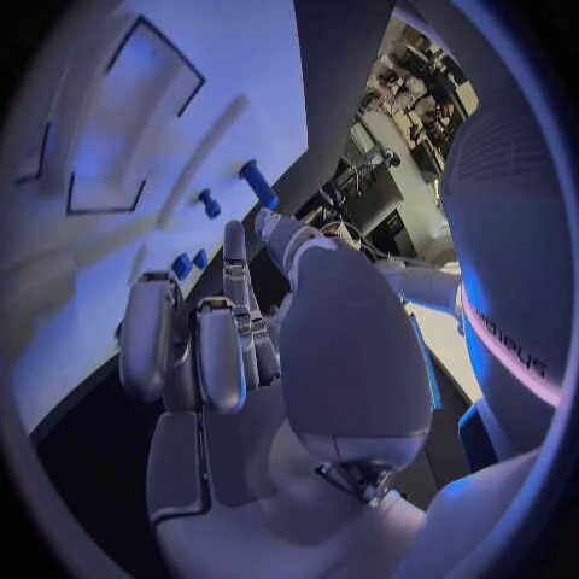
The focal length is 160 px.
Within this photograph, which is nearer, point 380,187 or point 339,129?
point 339,129

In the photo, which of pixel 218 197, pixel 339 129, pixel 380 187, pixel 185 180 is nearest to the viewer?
pixel 185 180

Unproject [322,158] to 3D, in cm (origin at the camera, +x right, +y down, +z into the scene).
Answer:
(8.4, -23.6, 32.1)

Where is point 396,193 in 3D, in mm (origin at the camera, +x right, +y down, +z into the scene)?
(956, -658, 1129)

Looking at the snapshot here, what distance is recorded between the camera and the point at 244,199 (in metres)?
0.208

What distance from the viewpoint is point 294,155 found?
0.211 metres

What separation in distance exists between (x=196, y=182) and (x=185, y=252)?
93mm

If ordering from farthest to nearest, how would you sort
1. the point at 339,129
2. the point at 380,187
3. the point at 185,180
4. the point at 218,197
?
the point at 380,187, the point at 339,129, the point at 218,197, the point at 185,180

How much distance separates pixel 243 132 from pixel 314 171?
30.5cm

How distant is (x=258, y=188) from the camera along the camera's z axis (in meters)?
0.143

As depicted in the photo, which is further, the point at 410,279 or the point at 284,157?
the point at 410,279

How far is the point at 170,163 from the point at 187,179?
0.068 feet

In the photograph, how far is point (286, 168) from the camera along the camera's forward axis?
0.228 meters

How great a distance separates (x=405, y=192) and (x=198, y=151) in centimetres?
339.3

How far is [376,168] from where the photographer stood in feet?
3.749

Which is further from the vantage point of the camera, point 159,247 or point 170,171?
point 159,247

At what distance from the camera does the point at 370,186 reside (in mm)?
1208

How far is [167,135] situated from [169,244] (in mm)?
103

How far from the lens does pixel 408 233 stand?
2.486m

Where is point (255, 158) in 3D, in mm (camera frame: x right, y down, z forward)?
(-32, -108, 147)

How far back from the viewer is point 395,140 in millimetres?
2050

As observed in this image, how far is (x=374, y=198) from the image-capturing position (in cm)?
122.2

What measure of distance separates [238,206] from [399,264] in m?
0.470
